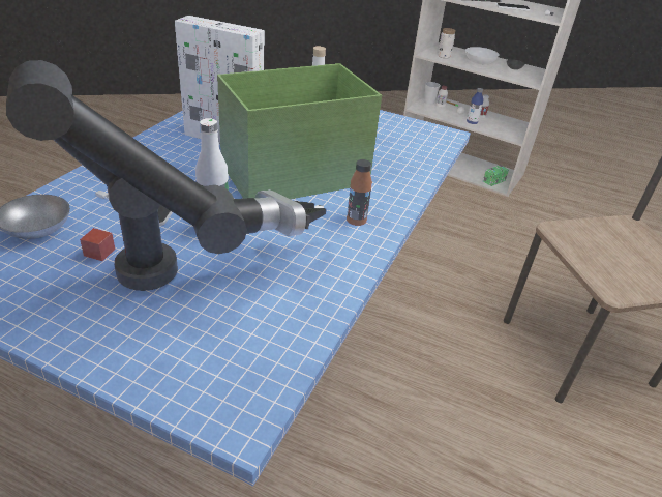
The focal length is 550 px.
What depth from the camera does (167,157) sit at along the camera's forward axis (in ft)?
4.40

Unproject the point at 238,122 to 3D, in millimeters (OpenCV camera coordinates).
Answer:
(-190, -258, 1137)

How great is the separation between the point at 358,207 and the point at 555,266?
5.459 ft

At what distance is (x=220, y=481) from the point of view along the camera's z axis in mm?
1566

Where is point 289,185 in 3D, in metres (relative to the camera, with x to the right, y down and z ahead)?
(-0.092, -0.137, 1.212)

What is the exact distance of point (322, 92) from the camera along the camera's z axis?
1.34 m

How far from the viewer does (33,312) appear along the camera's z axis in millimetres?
904

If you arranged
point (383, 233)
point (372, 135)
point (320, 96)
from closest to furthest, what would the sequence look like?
1. point (383, 233)
2. point (372, 135)
3. point (320, 96)

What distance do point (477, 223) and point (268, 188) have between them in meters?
1.76

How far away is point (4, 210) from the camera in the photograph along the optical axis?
1069 millimetres

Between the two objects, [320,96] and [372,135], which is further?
[320,96]

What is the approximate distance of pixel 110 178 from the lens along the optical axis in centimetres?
84.0

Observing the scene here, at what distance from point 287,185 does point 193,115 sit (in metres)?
0.37

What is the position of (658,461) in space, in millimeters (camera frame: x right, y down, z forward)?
(1022, 664, 1731)

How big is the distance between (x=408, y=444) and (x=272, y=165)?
40.04 inches

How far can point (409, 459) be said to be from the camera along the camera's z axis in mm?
1669

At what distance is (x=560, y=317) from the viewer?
87.74 inches

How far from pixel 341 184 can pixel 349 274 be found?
1.005 ft

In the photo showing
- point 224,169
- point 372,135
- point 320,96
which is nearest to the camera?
point 224,169

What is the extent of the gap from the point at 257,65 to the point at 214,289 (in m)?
0.58

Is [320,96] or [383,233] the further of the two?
[320,96]

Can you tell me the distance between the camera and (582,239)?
1.86 metres

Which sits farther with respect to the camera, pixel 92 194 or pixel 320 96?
pixel 320 96
